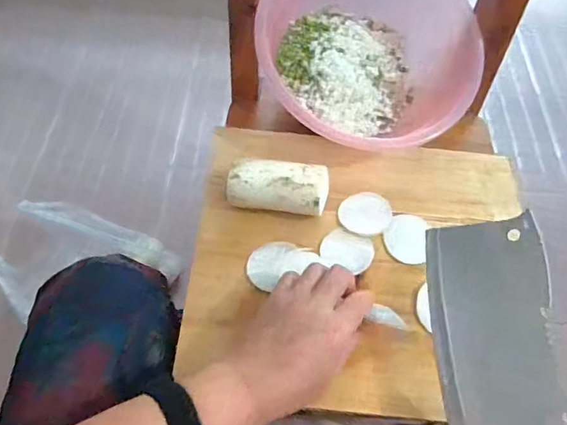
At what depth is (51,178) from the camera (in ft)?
3.589

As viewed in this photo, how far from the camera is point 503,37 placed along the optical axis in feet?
1.717

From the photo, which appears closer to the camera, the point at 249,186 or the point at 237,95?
the point at 249,186

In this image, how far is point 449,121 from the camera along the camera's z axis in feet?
1.708

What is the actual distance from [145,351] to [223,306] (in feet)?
0.267

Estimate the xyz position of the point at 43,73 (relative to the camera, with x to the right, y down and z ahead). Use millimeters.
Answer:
(-612, -356, 1173)

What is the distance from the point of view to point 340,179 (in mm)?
556

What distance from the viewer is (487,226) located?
402mm

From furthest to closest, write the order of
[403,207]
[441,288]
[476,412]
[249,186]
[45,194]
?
[45,194], [403,207], [249,186], [441,288], [476,412]

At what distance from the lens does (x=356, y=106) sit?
56.6 cm

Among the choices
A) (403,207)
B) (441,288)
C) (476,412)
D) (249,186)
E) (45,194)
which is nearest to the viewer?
(476,412)

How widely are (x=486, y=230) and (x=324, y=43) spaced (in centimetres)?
30.0

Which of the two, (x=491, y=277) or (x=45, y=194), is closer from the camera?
(x=491, y=277)

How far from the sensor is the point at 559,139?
45.63 inches

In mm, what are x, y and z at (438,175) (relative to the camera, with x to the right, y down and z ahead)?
(185, -45, 558)

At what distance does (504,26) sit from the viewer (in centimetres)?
51.0

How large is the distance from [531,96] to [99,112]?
3.657ft

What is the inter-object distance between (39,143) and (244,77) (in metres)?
0.721

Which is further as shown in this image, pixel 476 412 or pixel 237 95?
pixel 237 95

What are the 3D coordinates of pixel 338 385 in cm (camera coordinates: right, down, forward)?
(5.0, 15.6, 43.6)

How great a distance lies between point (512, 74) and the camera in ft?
4.222

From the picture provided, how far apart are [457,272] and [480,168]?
0.203 metres

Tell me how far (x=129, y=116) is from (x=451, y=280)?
38.39 inches
